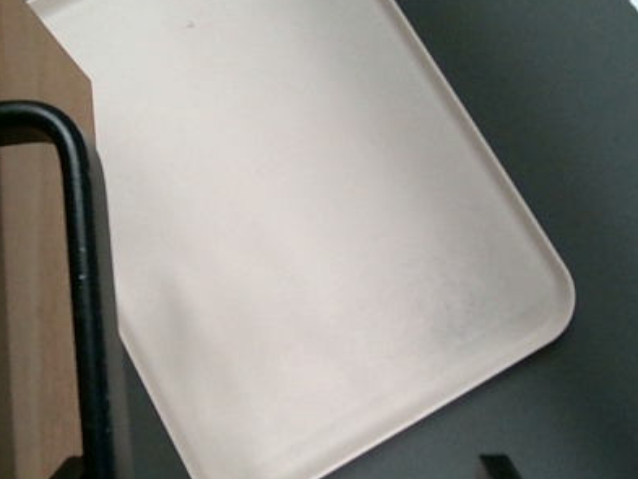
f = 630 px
depth of the black handle at (86, 348) (centimeters) = 14
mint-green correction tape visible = No
